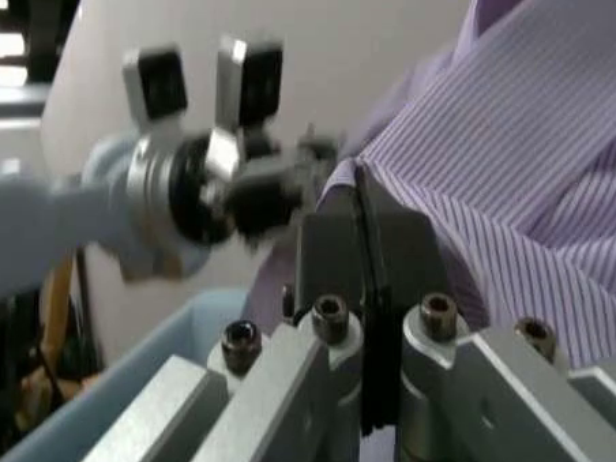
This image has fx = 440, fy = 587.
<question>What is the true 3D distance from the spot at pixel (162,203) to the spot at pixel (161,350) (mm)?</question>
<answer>The Euclidean distance from the spot at pixel (162,203) to the spot at pixel (161,350) measures 1132 millimeters.</answer>
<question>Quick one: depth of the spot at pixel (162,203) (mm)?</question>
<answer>Looking through the camera, the spot at pixel (162,203) is about 350 millimeters away.</answer>
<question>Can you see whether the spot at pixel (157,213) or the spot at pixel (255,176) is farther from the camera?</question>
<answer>Between the spot at pixel (157,213) and the spot at pixel (255,176), the object deeper in the scene is the spot at pixel (157,213).</answer>
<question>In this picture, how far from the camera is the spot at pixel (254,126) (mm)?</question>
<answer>The spot at pixel (254,126) is at a depth of 315 millimeters.</answer>
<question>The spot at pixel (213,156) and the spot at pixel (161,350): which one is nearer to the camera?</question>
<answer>Of the spot at pixel (213,156) and the spot at pixel (161,350), the lower depth value goes to the spot at pixel (213,156).</answer>
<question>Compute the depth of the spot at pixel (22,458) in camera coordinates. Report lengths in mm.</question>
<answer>Seen from the camera, the spot at pixel (22,458) lies at a depth of 1267 millimeters.</answer>
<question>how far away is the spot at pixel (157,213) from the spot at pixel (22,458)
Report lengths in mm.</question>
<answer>The direct distance between the spot at pixel (22,458) and the spot at pixel (157,213) works out to 1244 millimeters.</answer>
